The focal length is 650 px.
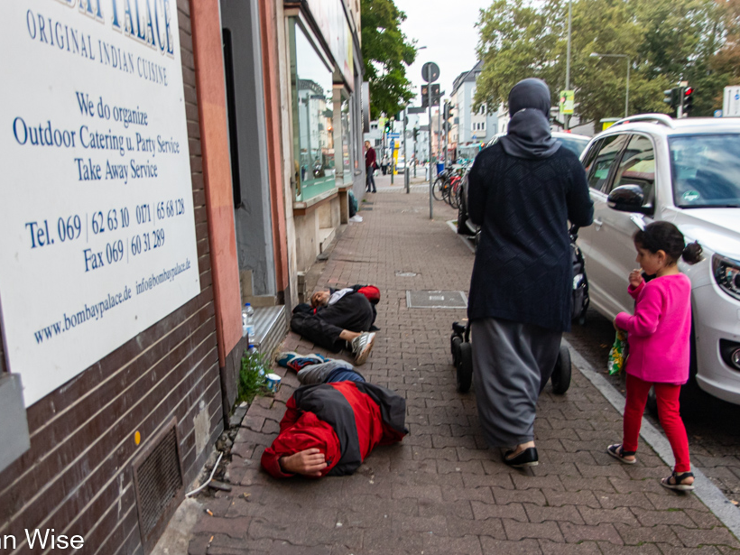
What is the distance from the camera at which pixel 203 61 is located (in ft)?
11.9

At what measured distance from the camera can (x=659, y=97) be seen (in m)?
49.5

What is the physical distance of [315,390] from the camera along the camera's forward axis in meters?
3.62

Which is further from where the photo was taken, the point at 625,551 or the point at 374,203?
the point at 374,203

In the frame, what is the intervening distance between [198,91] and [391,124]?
38353mm

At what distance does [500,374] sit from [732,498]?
1.32 metres

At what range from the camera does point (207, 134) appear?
3622 mm

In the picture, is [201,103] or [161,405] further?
[201,103]

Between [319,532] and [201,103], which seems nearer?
[319,532]

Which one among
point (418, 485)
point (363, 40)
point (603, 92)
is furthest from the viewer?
point (603, 92)

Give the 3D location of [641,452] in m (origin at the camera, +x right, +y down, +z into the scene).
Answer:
(1.60, 1.03, 3.84)

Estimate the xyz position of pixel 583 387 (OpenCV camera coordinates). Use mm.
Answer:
(1615, 833, 4914)

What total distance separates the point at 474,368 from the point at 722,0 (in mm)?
51647

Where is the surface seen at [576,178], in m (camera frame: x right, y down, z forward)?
(1.12, -0.54, 3.54)

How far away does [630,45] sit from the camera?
1918 inches

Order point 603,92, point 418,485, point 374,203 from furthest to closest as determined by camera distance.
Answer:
point 603,92 > point 374,203 > point 418,485

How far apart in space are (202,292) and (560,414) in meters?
2.51

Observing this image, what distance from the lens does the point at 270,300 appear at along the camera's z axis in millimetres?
5765

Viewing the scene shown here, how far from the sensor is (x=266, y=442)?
3.81 m

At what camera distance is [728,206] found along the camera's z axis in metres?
4.53

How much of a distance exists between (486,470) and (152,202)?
7.51 feet

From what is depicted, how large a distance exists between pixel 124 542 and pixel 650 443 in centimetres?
301

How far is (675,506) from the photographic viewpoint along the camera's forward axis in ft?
10.7
